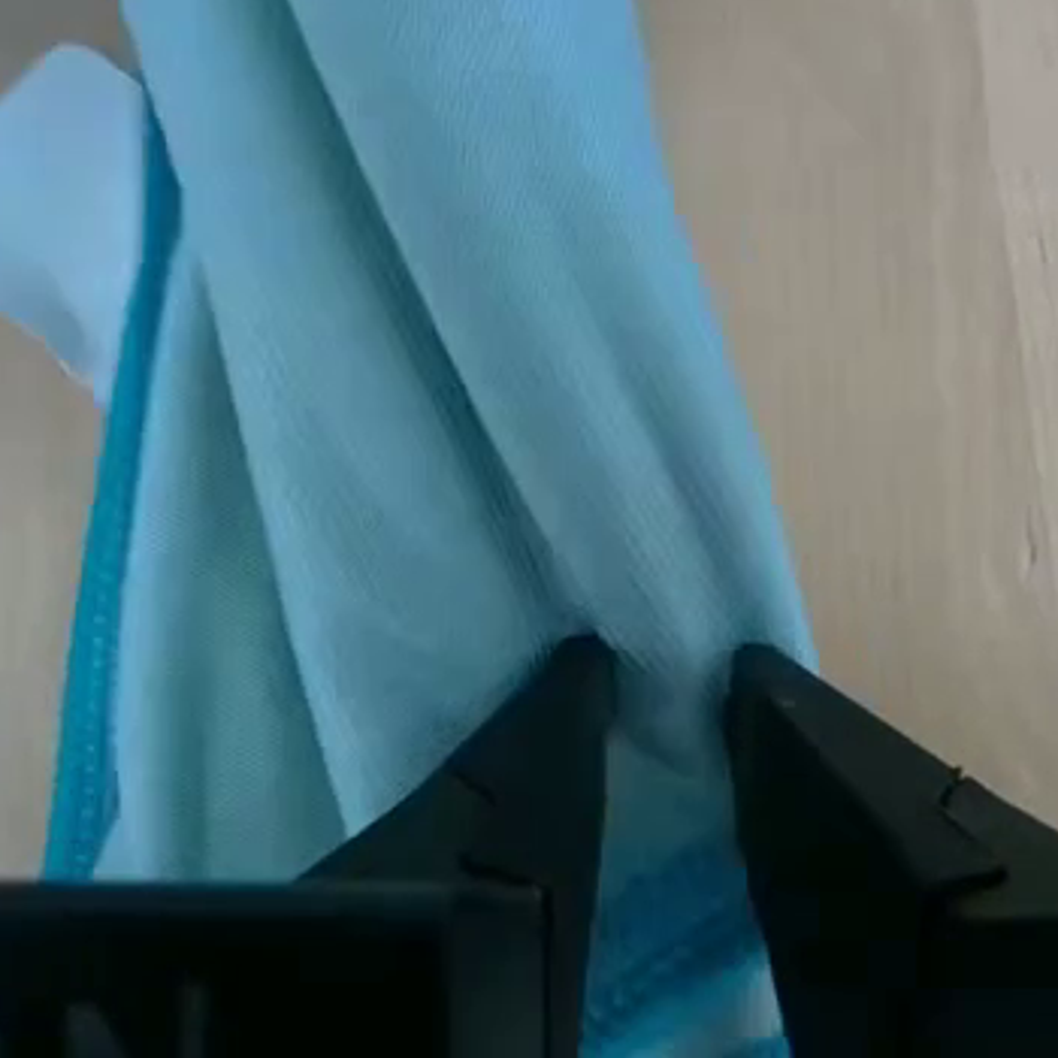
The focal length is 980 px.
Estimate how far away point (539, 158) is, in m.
0.107
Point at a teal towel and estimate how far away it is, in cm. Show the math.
Position in the image: (654, 593)
Endpoints: (78, 608), (756, 442)
Span in the image = sqrt((756 - 78)^2 + (608 - 442)^2) = 698 px
Actual span ≈ 7.8 cm
Depth = focal length * actual span / span in the image = 980 * 7.8 / 698 = 11.0 cm
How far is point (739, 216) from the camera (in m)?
0.116
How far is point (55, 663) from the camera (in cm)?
10.8
